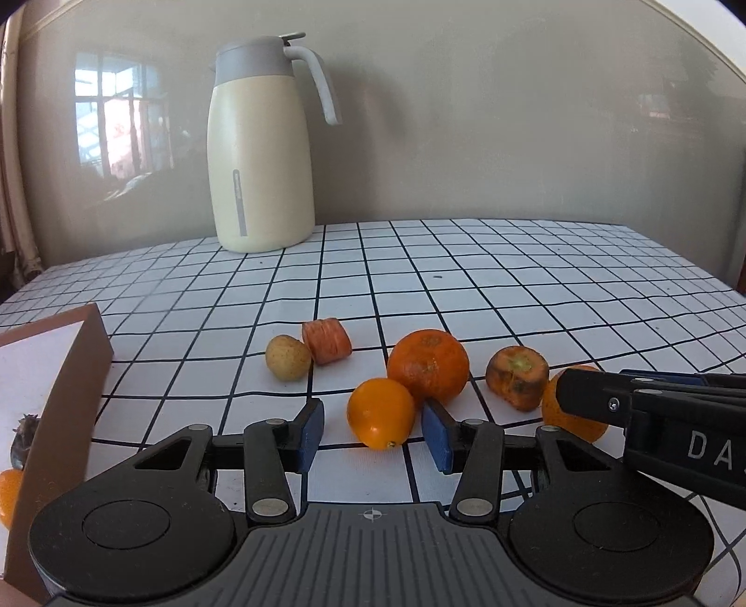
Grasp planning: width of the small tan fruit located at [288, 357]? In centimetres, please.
2.7 centimetres
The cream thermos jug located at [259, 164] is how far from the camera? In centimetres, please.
35.5 centimetres
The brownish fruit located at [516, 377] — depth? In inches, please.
6.6 inches
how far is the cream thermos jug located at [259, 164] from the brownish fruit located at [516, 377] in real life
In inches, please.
13.7 inches
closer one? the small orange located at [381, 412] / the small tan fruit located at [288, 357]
the small orange
